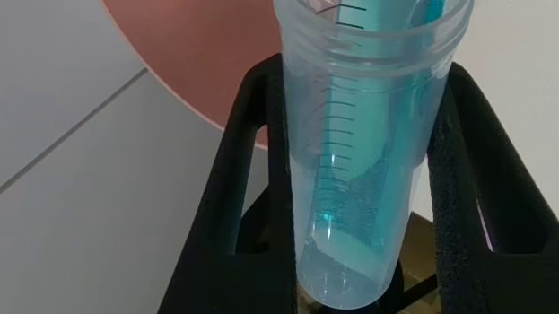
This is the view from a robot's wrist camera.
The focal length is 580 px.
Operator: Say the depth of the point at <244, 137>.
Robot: 107 millimetres
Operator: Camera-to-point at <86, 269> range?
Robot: 518 millimetres
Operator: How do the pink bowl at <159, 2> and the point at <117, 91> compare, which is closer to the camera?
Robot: the pink bowl at <159, 2>
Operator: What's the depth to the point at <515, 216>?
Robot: 87 millimetres
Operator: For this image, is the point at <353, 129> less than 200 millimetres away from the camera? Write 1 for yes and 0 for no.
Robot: 1
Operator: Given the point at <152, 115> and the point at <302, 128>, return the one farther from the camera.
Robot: the point at <152, 115>
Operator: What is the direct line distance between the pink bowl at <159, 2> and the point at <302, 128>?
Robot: 188 millimetres
